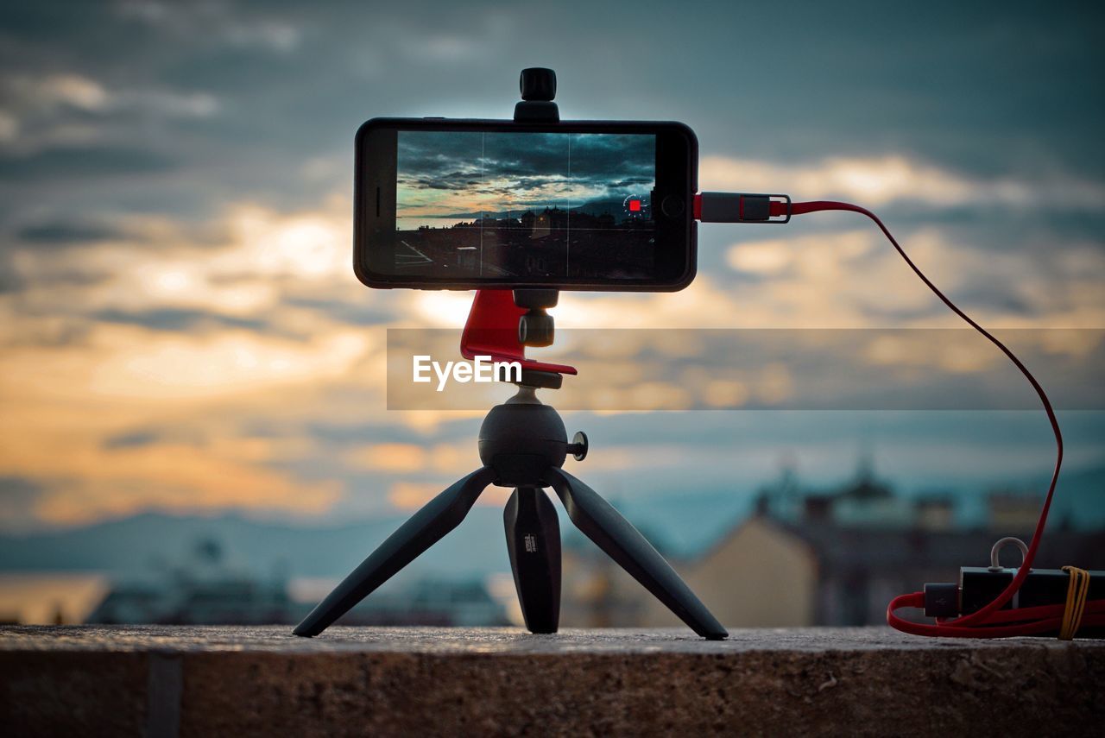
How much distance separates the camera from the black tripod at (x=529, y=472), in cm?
66.1
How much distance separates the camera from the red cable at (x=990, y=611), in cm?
63.2
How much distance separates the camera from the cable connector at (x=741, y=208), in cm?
65.0
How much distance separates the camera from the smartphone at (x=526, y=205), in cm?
64.4
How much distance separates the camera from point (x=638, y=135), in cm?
64.4
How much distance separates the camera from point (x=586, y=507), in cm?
64.2
